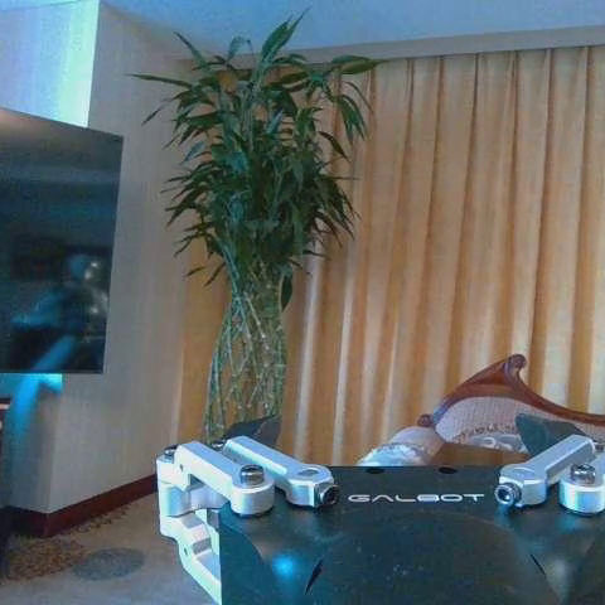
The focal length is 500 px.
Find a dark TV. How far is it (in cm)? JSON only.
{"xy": [43, 175], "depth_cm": 180.9}
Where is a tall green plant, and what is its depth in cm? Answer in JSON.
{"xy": [260, 194], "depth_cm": 185.5}
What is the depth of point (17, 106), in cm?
217.3
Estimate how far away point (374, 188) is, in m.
2.542
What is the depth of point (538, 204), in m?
2.324
